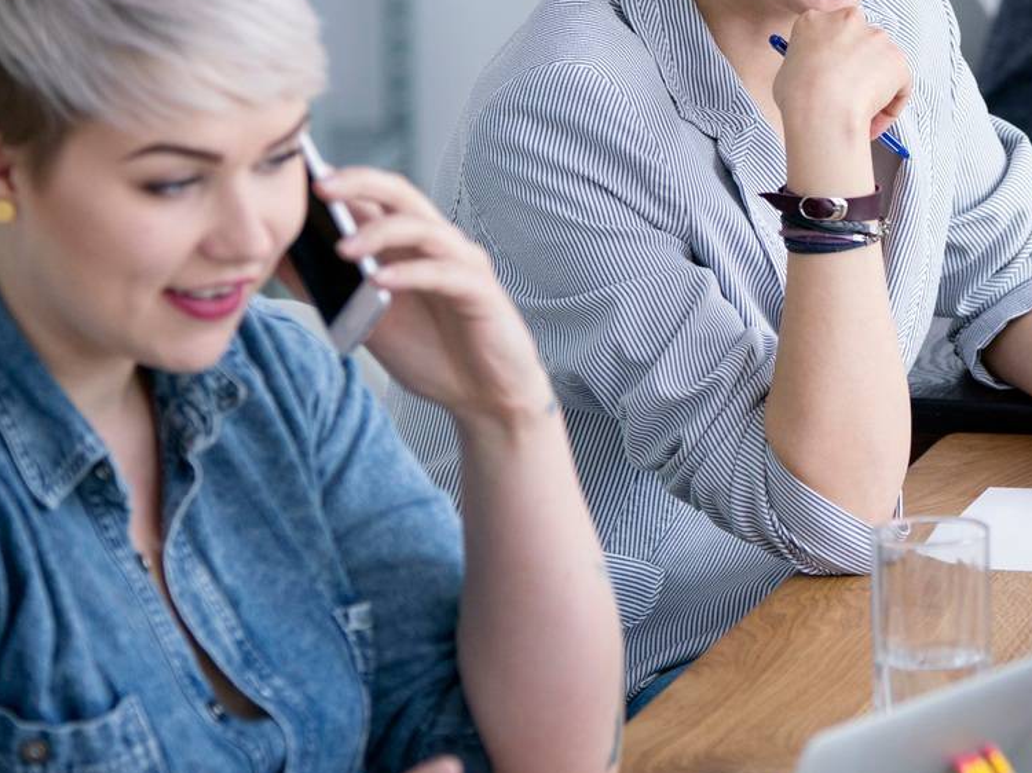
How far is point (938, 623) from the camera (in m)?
3.31
